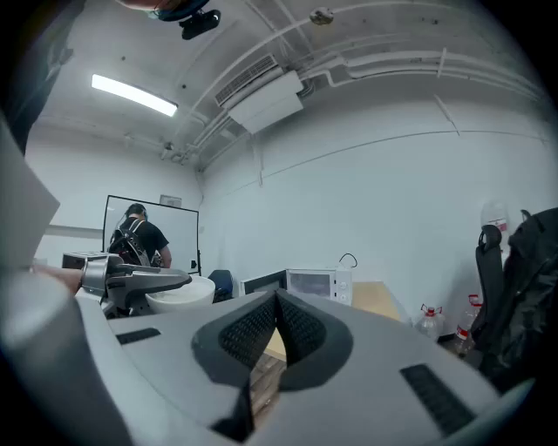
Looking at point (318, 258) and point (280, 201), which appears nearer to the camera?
point (318, 258)

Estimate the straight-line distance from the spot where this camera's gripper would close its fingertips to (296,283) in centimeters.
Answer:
80.8

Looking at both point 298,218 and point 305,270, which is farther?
point 298,218

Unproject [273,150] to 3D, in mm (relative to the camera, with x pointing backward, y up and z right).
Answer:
(-1694, 1015, -78)

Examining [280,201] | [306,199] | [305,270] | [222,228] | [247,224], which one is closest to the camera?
[305,270]

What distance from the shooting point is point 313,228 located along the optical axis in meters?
1.31

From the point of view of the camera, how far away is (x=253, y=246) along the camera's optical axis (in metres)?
1.69

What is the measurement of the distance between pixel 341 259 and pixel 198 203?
2791 millimetres

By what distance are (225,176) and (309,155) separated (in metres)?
1.55

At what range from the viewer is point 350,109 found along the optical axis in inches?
45.70

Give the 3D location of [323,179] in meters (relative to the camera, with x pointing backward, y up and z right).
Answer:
(-1.300, 0.451, 0.461)

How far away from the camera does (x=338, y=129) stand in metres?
1.24

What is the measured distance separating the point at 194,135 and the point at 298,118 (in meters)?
1.79

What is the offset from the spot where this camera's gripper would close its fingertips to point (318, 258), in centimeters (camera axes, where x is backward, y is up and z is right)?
(-113.6, -29.7, 39.9)

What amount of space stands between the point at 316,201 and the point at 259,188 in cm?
82.0

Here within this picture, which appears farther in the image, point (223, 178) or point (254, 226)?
point (223, 178)

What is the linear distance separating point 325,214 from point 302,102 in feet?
5.71

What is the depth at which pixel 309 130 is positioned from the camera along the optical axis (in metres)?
1.44

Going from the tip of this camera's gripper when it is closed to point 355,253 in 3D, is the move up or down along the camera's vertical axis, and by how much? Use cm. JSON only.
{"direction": "down", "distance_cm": 22.0}

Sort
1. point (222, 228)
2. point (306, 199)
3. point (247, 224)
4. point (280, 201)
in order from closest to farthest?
point (306, 199), point (280, 201), point (247, 224), point (222, 228)

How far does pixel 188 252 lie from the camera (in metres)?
1.46

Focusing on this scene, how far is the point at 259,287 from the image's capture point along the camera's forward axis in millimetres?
644

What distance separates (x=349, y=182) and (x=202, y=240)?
2637 millimetres

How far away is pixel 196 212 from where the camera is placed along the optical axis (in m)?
1.64

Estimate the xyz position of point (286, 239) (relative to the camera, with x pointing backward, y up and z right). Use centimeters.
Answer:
(-145.1, -19.1, 8.3)

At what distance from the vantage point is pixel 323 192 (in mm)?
1282

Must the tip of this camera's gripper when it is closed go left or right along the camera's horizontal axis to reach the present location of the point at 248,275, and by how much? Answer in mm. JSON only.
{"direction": "left", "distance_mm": 399}
